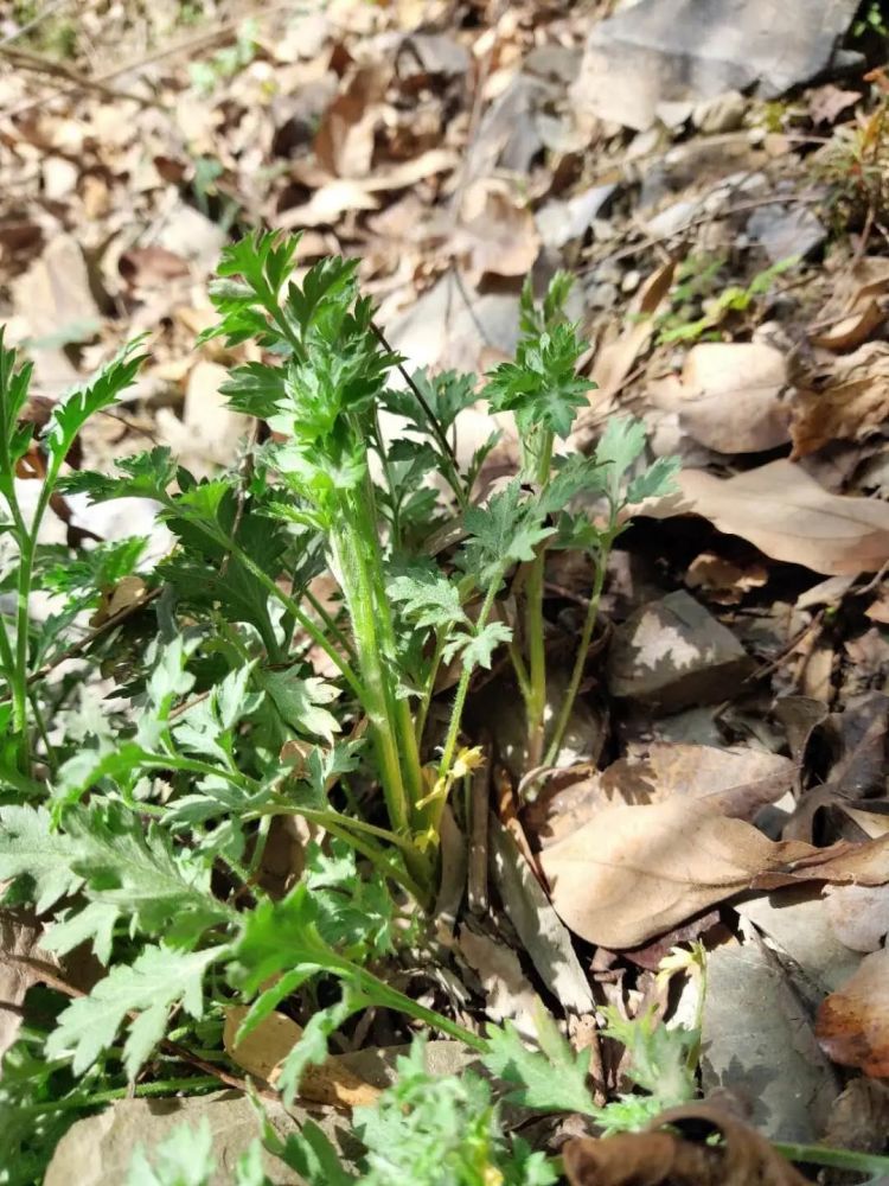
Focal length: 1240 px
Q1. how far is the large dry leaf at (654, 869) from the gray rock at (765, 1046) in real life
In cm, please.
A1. Approximately 6.0 cm.

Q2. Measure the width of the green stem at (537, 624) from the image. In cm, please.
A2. Approximately 0.5 cm.

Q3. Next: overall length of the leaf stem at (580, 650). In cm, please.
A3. Approximately 8.4 cm.

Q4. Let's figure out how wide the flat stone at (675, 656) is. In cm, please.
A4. Approximately 4.8 cm.

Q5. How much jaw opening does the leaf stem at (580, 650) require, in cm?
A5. Approximately 0.3 cm.

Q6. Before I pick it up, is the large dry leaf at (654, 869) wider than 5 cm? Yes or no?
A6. No.

